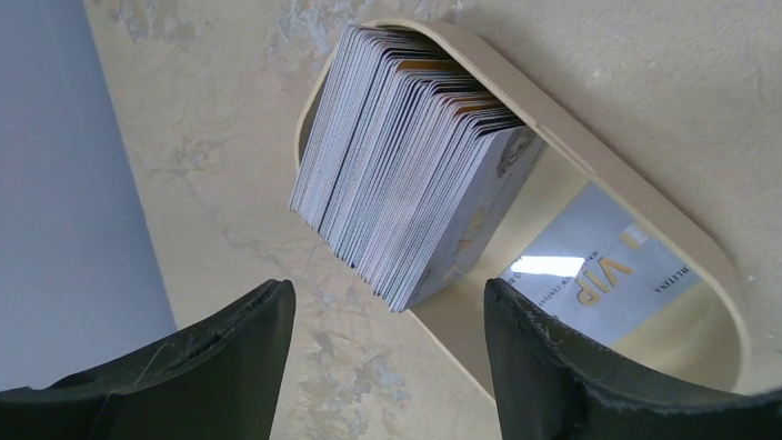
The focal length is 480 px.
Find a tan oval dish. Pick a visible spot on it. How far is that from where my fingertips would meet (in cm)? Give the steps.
Where the fingertips would meet: pixel (387, 290), depth: about 14.8 cm
Tan oval dish: pixel (688, 342), depth: about 18.8 cm
Ahead = object depth - fingertip depth = 18.8 - 14.8 = 4.0 cm
Right of the fingertips: about 11.7 cm
Down from the fingertips: about 2.8 cm
Total distance = sqrt(ahead^2 + right^2 + down^2) = sqrt(4.0^2 + 11.7^2 + 2.8^2) = 12.7 cm
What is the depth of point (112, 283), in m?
0.413
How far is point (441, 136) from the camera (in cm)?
15.8
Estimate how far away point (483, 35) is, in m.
0.199
